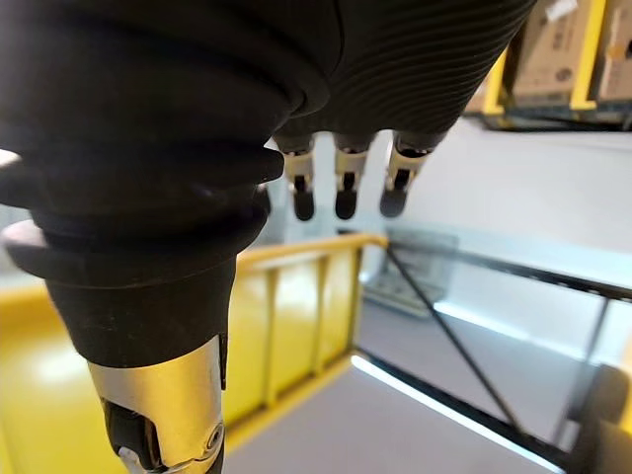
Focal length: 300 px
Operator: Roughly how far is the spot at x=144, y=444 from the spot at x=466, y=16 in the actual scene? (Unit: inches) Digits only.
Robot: 5.0
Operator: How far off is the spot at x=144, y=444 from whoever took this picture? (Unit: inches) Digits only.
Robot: 3.1
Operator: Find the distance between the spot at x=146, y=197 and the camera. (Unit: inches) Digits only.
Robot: 2.0
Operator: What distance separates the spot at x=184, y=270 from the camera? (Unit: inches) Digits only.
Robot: 2.3
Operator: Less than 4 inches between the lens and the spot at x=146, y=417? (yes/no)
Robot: Yes.
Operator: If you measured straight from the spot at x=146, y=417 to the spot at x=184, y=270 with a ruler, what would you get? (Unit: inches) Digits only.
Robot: 1.8
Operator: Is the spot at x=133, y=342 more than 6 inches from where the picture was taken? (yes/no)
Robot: No.
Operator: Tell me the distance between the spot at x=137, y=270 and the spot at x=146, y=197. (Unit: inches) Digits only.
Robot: 0.5
